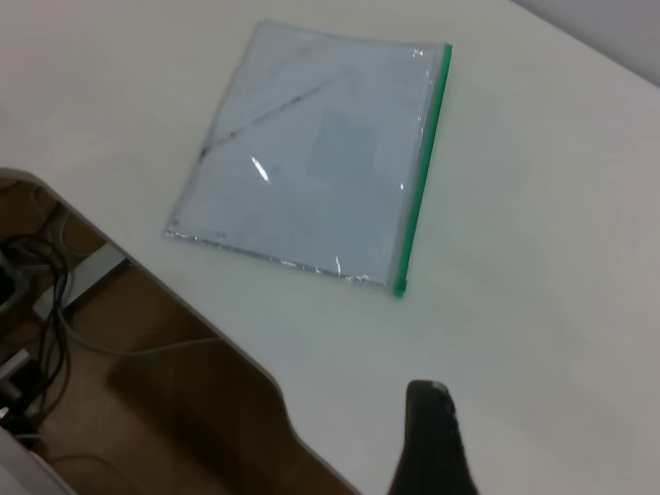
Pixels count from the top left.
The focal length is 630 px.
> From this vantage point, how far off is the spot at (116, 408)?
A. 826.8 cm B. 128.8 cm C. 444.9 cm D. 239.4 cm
B
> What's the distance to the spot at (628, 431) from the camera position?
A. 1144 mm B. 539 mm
B
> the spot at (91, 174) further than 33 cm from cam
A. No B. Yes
B
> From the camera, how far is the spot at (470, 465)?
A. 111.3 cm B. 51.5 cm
B
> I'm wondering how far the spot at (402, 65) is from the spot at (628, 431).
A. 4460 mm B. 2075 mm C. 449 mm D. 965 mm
C
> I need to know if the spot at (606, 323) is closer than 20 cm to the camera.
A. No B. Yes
A
